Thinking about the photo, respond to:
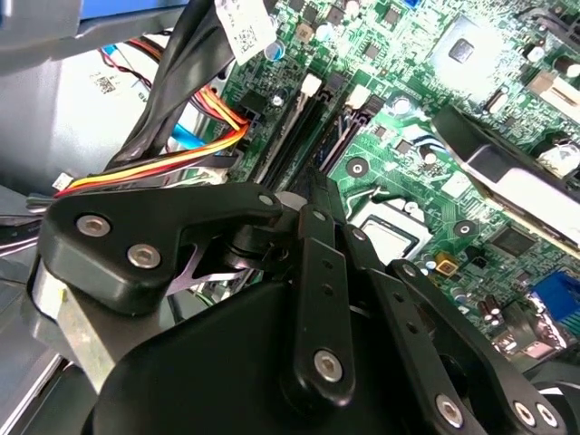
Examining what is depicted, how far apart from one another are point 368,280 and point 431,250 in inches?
5.21

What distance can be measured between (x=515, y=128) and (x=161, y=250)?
0.577 ft

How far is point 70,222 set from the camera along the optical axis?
0.072 metres

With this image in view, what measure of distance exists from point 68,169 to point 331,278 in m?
0.214

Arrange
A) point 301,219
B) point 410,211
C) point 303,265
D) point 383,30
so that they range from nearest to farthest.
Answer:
1. point 303,265
2. point 301,219
3. point 383,30
4. point 410,211

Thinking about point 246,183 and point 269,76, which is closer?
point 246,183

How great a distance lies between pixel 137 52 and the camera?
131mm

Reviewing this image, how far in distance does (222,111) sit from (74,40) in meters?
0.072

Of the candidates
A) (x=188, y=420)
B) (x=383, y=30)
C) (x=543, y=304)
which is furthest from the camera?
(x=543, y=304)

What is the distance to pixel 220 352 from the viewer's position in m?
0.065

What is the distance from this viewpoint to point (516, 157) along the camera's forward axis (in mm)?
115

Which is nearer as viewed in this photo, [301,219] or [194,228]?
[194,228]

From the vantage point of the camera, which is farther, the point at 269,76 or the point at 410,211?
the point at 410,211

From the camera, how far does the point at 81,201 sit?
0.079 meters

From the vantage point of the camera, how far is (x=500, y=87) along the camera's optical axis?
0.540 ft

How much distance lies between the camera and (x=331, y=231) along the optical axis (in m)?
0.120

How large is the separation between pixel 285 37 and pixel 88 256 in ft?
0.435

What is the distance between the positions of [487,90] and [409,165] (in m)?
0.049

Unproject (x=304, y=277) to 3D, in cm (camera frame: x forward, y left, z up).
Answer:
(8.5, -0.4, -1.5)

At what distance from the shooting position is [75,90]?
20.4 centimetres

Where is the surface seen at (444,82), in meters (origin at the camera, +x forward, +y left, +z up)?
(0.166, -0.072, 0.061)

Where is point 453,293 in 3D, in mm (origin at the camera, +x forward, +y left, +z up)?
(233, -107, -51)

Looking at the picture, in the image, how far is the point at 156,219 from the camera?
0.085m
